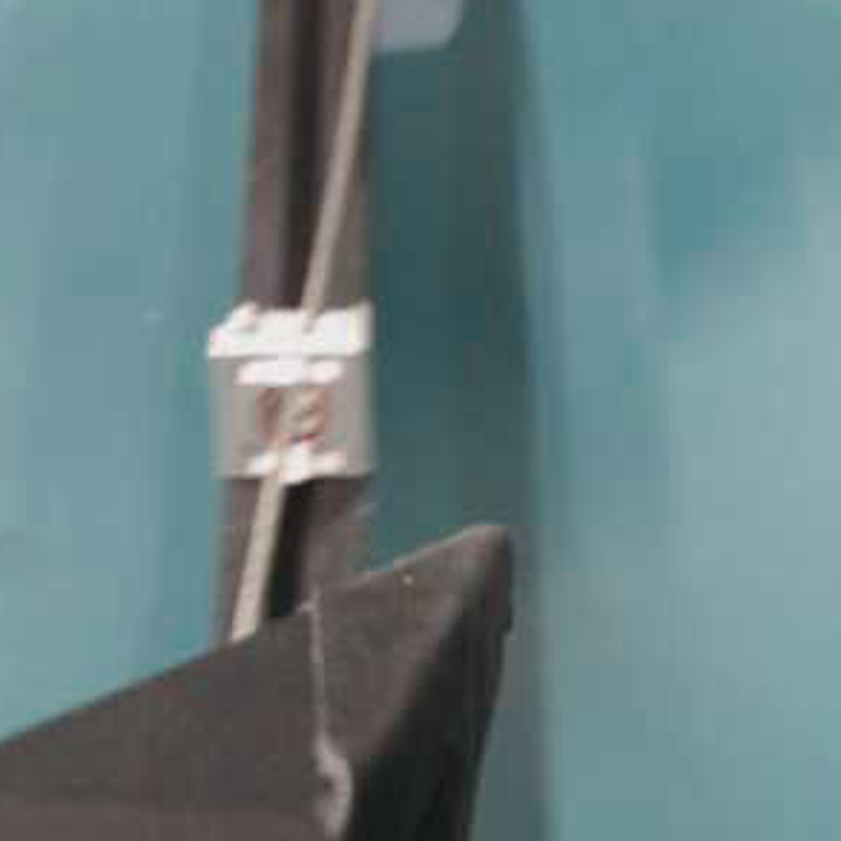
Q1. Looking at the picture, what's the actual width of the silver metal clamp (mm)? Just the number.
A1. 20

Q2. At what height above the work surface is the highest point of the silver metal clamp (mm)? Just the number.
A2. 65

